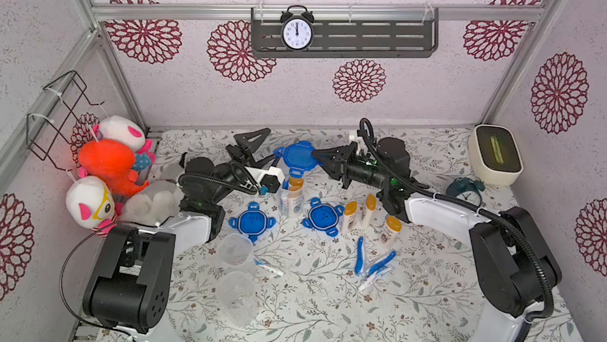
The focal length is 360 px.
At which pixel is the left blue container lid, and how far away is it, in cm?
(253, 222), 101.2 cm
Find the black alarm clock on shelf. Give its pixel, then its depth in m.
(297, 22), 0.910 m
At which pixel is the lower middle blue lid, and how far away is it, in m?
(325, 217), 1.020 m
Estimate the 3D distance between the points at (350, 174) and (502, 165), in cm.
55.7
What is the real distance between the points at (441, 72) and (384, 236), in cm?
56.3
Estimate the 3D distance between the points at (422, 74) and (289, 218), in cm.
61.2
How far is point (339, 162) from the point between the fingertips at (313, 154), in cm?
9.9
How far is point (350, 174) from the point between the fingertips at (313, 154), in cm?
11.1
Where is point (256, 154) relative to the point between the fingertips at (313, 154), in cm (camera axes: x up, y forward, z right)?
-0.2, -8.7, -12.6
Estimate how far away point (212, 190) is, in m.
0.726
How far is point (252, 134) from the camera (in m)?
0.801
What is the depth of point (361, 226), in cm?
99.6
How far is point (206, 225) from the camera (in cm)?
68.5
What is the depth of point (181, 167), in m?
1.010
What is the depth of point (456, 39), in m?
1.038
